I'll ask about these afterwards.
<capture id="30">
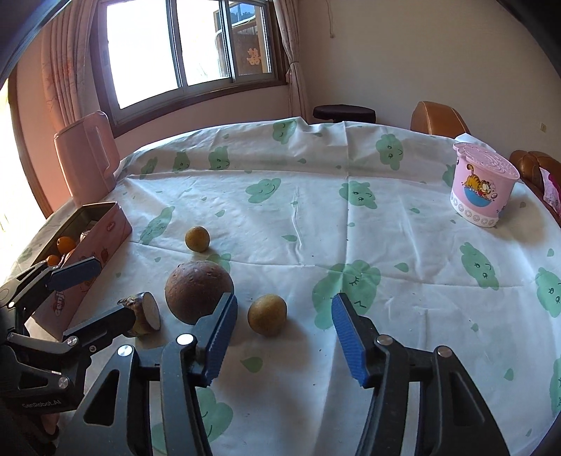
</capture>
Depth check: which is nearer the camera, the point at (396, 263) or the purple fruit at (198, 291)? I'd say the purple fruit at (198, 291).
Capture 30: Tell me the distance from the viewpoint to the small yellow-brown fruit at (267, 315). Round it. Looks like 13 centimeters.
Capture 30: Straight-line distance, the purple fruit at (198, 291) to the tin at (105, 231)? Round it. Best guess: 20 centimeters.
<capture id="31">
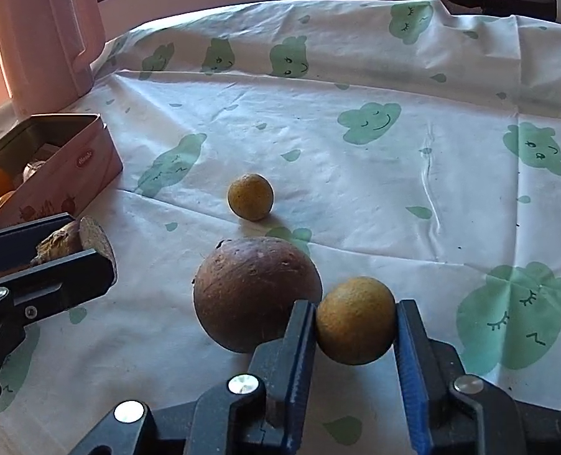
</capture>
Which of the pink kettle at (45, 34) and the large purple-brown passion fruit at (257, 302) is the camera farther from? That's the pink kettle.
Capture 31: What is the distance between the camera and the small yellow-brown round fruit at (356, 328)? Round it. About 10 centimeters from the camera.
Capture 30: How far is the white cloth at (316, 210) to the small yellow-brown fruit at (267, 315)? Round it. Somewhere around 14 centimeters.
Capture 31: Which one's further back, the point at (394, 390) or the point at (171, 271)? The point at (171, 271) is farther.
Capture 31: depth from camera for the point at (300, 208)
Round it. 21 centimeters from the camera.
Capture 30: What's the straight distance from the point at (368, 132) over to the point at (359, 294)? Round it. My estimate is 27 centimeters.
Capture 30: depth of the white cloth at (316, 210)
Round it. The camera is 23 centimeters from the white cloth at (316, 210).
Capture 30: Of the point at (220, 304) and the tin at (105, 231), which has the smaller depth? Closer: the point at (220, 304)
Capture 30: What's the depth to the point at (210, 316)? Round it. I'd say 10 centimeters.
